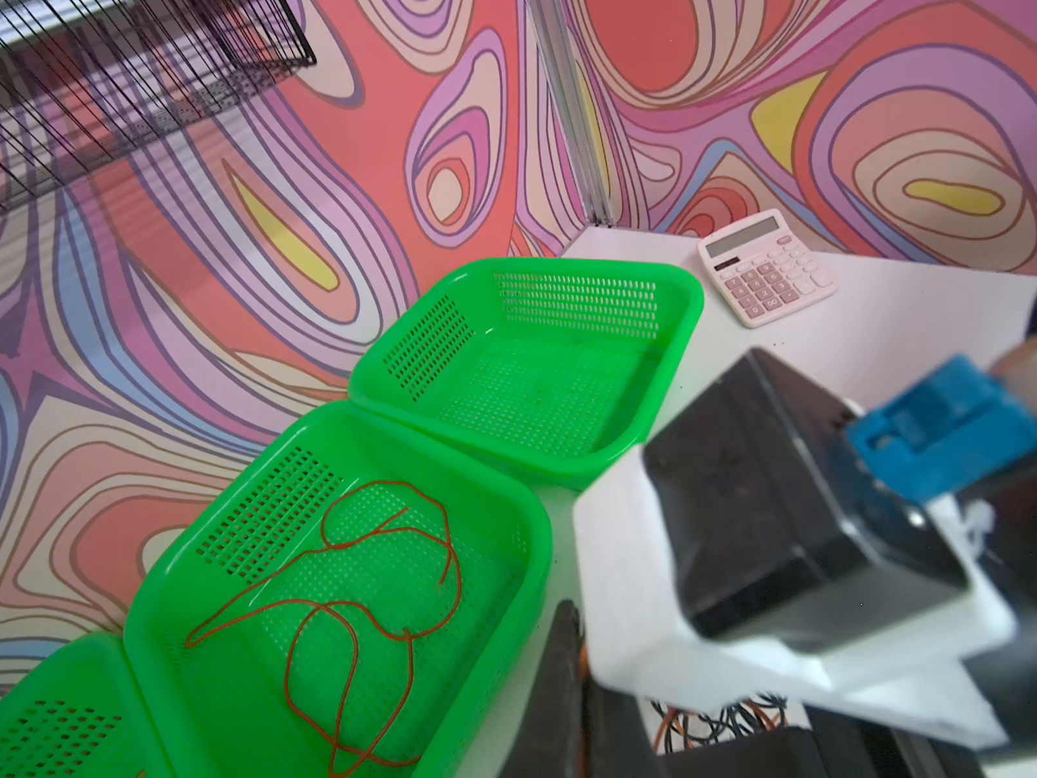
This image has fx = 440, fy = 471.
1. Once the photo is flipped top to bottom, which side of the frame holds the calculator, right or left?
right
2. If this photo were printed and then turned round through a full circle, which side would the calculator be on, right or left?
right
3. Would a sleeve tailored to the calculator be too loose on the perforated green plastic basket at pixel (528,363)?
no
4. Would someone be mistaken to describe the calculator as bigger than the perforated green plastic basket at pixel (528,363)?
yes
